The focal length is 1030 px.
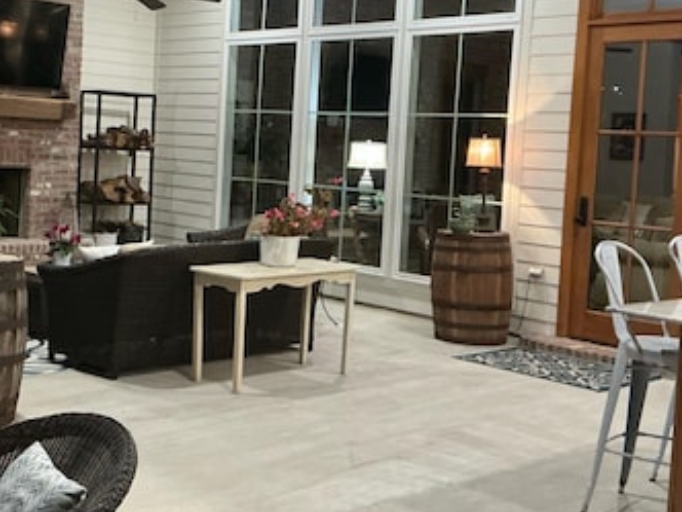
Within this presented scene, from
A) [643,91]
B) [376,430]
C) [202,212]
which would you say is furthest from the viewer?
[202,212]

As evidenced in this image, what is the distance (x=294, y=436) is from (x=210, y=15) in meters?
6.48

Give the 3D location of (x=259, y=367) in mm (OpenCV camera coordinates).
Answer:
(-515, 696, 6544)

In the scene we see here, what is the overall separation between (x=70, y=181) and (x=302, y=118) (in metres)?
2.37

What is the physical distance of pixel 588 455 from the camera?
16.9 feet

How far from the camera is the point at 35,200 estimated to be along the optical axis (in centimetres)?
959

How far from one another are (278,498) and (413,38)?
541cm

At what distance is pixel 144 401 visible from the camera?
18.1ft

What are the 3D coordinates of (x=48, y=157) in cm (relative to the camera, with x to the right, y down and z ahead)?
(-280, -94, 967)

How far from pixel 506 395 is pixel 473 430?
0.86 metres

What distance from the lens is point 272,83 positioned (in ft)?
33.0

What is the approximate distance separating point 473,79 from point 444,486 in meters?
4.55

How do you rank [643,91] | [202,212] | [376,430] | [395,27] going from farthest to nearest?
[202,212] > [395,27] > [643,91] > [376,430]

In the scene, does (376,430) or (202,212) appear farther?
(202,212)

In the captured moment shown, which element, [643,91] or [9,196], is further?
[9,196]

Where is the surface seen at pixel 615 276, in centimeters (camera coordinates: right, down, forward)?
(108, 8, 426)

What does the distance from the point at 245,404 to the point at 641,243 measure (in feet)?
10.7

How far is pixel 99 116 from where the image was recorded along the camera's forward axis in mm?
10333

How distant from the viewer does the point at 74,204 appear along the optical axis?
997cm

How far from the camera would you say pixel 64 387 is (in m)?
5.68

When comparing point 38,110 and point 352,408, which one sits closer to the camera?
point 352,408

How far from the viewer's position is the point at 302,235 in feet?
20.5

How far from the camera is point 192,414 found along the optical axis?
211 inches
